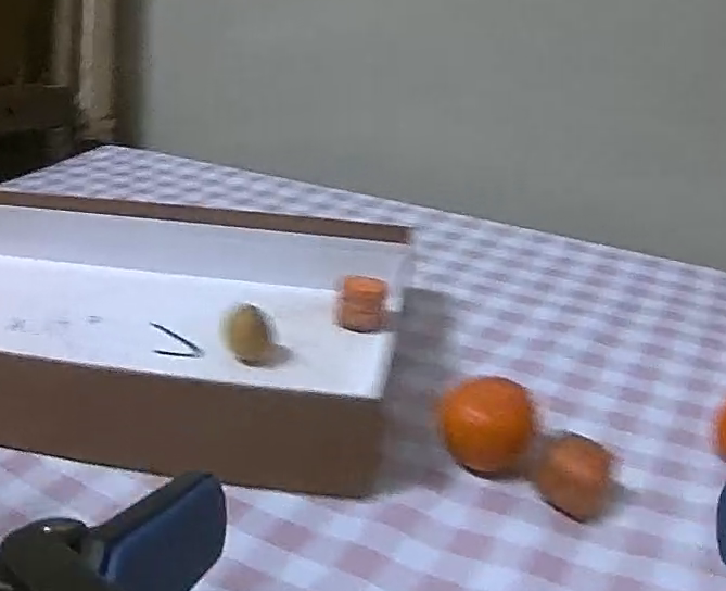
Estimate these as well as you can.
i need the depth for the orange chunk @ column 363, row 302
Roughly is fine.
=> 43 cm
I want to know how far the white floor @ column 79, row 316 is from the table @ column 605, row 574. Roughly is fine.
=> 31 cm
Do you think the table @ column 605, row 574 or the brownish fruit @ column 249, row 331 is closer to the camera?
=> the table
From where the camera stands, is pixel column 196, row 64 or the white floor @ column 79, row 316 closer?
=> the white floor @ column 79, row 316
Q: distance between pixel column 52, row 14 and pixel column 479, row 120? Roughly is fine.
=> 49 cm
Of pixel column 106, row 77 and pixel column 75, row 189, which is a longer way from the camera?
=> pixel column 106, row 77
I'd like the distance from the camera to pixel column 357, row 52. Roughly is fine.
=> 71 cm
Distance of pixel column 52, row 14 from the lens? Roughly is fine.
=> 80 cm
